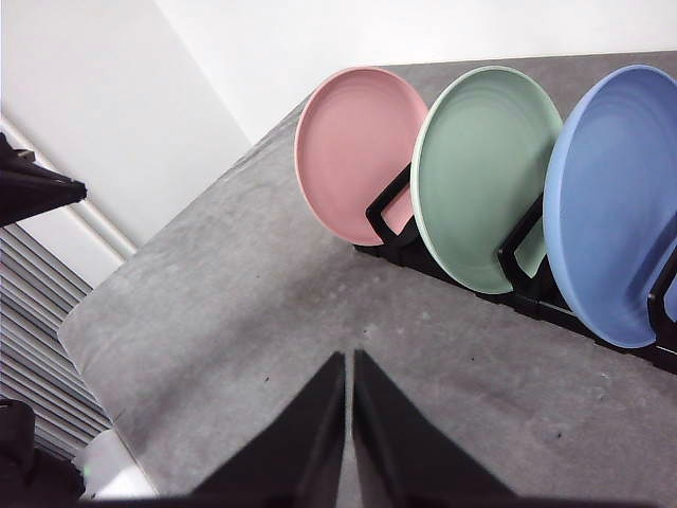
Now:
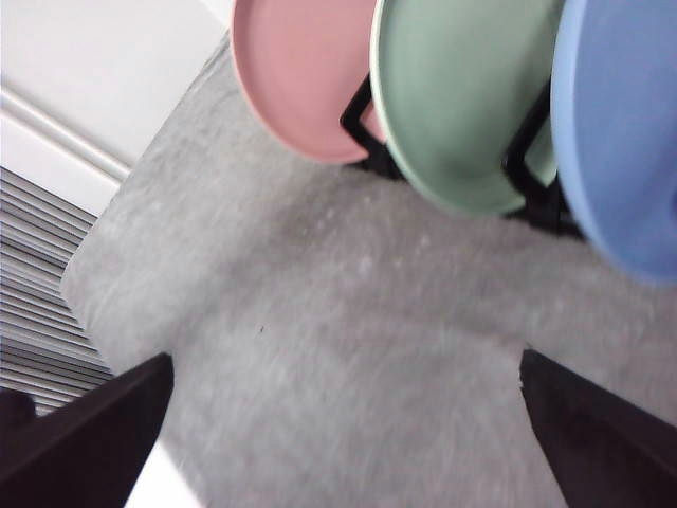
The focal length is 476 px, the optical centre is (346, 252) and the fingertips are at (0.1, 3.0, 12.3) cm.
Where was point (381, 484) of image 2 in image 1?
out of view
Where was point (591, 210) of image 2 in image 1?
[573, 288]
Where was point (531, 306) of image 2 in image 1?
[513, 371]
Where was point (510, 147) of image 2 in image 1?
[504, 244]
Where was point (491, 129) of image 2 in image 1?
[490, 230]
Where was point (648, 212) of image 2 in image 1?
[609, 297]
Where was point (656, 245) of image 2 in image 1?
[615, 320]
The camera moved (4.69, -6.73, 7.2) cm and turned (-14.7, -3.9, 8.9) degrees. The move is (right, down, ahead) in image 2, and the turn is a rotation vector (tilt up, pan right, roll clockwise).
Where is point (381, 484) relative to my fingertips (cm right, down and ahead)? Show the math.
Same point in image 1: out of view, so can't triangulate
Estimated depth ~ 34.0 cm
Right of the camera = (x - centre x) * depth / focal length = (381 - 346) * 34.0 / 476 = 2.5 cm
Down from the camera = (y - centre y) * depth / focal length = (484 - 252) * 34.0 / 476 = 16.6 cm
From the fingertips = (right, down, depth) - fingertips = (2.5, 16.6, 34.0) - (0.1, 3.0, 12.3) = (2.4, 13.6, 21.7) cm
Would the fingertips close on that exact spot? no
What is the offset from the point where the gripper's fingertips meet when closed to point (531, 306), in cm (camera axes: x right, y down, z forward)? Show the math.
Same point in image 1: (513, 371)
Lens distortion: small
Corrected for the turn = (513, 371) rotated by (14.7, 3.9, -8.9) degrees = (553, 219)
Shift in y = 219 - 306 = -87 px
Pixels from centre = 219 - 252 = -33 px
Depth = (focal length * move down - pixels from centre * move ahead) / shift = (476 * (-6.73) - (-33) * 7.2) / (-87) = (-3203.48 - (-237.6)) / (-87) = -2965.88 / (-87) = 34.1 cm
Right of the camera = (x - centre x) * depth / focal length = (531 - 346) * 34.1 / 476 = 13.3 cm
Down from the camera = (y - centre y) * depth / focal length = (306 - 252) * 34.1 / 476 = 3.9 cm
From the fingertips = (right, down, depth) - fingertips = (13.3, 3.9, 34.1) - (0.1, 3.0, 12.3) = (13.2, 0.9, 21.8) cm
Would the fingertips close on that exact spot? no
